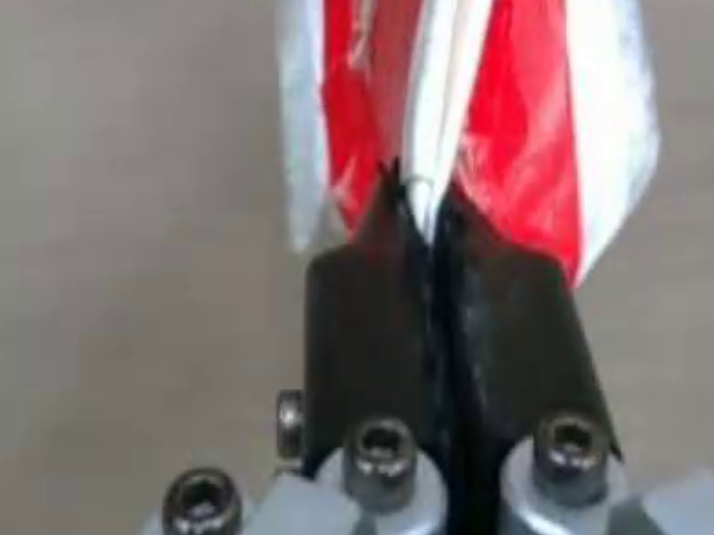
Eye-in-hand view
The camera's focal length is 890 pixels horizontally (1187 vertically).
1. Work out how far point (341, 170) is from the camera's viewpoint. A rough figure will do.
15 centimetres.
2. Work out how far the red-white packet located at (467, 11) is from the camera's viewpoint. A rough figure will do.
13 centimetres.
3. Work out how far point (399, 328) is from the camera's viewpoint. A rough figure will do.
11 centimetres.
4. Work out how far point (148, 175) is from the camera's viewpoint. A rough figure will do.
28 centimetres.
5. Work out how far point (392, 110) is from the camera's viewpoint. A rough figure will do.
14 centimetres.
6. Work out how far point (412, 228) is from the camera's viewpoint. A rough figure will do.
13 centimetres.
